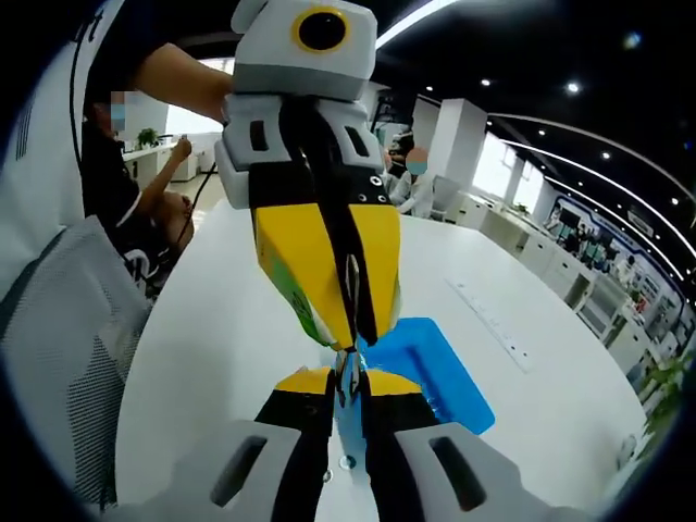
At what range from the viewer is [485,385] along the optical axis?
0.260m

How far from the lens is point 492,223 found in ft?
8.960

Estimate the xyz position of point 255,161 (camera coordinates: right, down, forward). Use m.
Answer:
(-0.035, -0.039, 0.074)

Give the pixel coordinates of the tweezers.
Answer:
[348, 285]

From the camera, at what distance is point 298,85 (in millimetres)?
92

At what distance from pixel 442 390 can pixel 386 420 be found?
0.224 m

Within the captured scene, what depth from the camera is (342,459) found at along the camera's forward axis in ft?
0.516

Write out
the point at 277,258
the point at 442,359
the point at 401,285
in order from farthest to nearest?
the point at 401,285 → the point at 442,359 → the point at 277,258

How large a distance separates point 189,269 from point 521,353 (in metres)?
0.628

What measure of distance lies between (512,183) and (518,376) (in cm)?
635.5

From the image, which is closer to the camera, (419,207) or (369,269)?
(369,269)

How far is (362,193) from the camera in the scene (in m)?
0.085

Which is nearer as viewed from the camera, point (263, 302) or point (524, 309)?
point (263, 302)

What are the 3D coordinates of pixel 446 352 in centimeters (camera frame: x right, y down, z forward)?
(11.7, 10.5, 24.8)

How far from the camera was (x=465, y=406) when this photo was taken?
0.651 feet

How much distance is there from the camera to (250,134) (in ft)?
0.259

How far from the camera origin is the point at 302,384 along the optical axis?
0.082m

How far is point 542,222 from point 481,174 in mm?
2164
